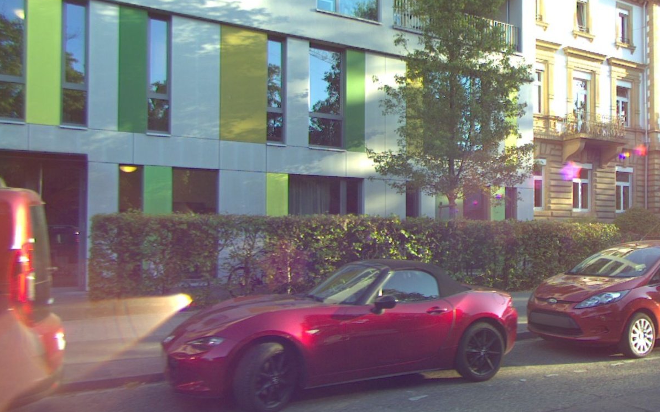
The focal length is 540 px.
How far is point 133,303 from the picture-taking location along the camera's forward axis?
32.6ft

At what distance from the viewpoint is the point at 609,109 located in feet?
71.2

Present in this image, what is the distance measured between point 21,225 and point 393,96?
11.8 metres

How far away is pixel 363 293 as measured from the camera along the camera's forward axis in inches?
203

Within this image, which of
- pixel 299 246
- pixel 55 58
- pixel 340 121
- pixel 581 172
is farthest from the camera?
pixel 581 172

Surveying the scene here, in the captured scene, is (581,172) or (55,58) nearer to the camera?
(55,58)

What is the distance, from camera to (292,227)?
37.1ft

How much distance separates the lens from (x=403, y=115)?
15564mm

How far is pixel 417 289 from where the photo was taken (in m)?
5.31

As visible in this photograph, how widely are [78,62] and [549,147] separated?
16.7m

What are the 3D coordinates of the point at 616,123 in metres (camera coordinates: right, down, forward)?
(12.23, -3.40, 21.86)

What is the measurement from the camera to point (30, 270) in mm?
4341

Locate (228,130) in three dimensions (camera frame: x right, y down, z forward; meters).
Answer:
(-2.62, -1.93, 15.09)

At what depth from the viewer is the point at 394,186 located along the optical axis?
1687 centimetres

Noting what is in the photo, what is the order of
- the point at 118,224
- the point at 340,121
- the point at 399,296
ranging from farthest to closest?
the point at 340,121 > the point at 118,224 > the point at 399,296

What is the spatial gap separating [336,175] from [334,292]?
11288 mm

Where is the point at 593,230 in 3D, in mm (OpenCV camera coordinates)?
(7379, 650, 14360)

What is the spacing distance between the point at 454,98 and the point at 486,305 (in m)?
8.50

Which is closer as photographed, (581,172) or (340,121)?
(340,121)

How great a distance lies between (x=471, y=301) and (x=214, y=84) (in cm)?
1117

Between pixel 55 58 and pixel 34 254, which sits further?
pixel 55 58

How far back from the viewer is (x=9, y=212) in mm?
4190

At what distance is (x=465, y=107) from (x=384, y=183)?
3502mm
